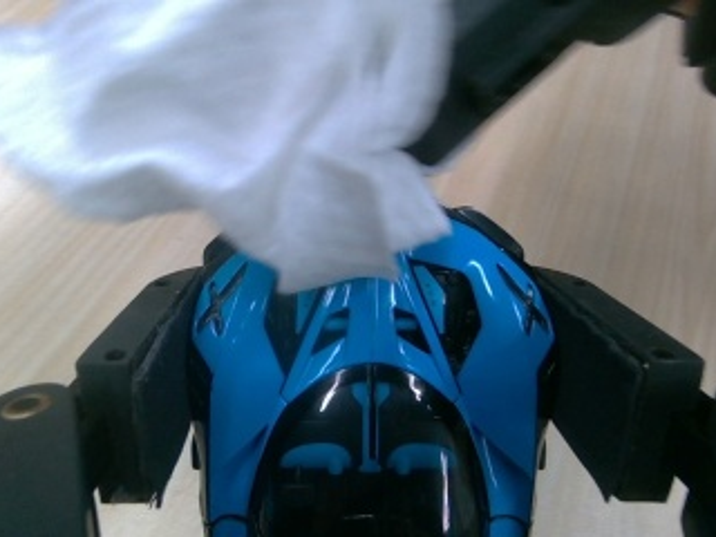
(1) How far is the wipe at column 236, row 124 to point column 338, row 412? Tell me briefly.
Solution: Estimated: 4.7 cm.
(2) Tell me if point column 502, row 168 is farther away than the wipe at column 236, row 124. Reply YES or NO.
Solution: YES.
(3) So is point column 338, row 412 further from the camera than 10 cm, would you say? Reply YES or NO.
Solution: NO.
(4) If you measured straight from point column 502, row 168 to point column 336, row 330 with a ruler, what would you get? Tell me briefly.
Solution: Around 19.9 cm, point to point.
